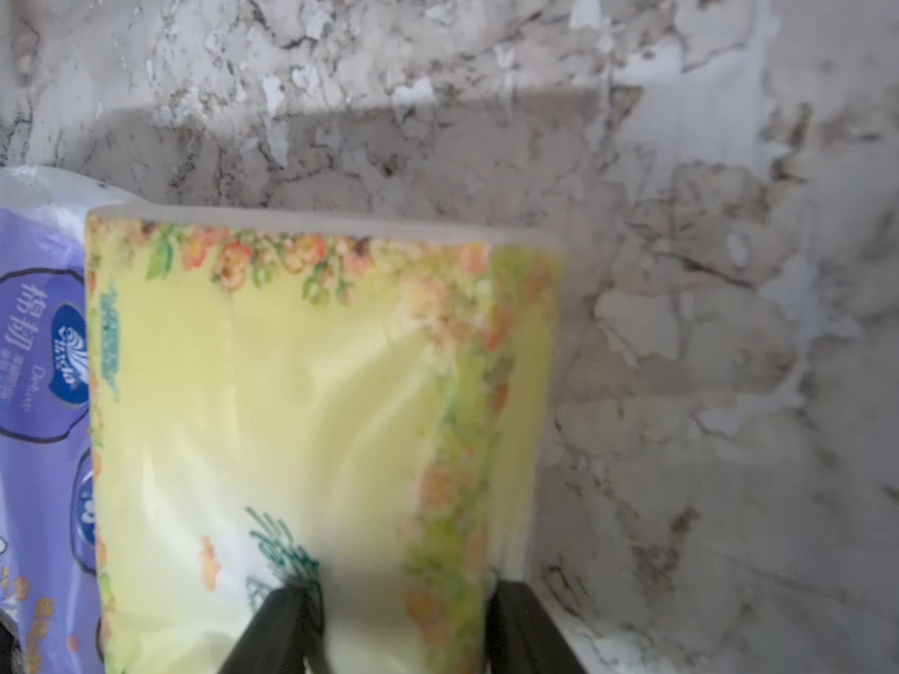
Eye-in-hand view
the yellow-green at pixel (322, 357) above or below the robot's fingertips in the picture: above
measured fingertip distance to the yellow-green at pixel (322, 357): 5 centimeters
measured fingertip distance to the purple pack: 13 centimeters
